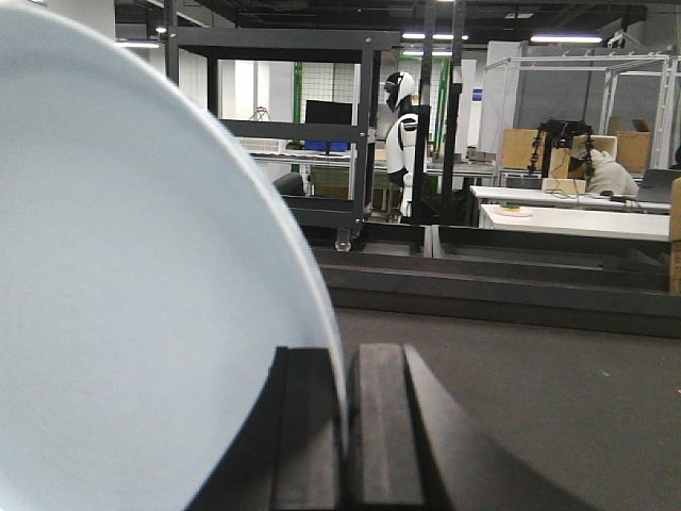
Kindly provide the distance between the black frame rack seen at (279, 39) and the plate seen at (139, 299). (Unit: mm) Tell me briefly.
~1349 mm

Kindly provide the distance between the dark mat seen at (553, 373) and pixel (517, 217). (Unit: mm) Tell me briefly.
~1636 mm

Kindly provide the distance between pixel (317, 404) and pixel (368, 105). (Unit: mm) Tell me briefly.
~1565 mm

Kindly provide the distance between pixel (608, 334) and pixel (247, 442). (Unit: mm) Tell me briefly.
~1050 mm

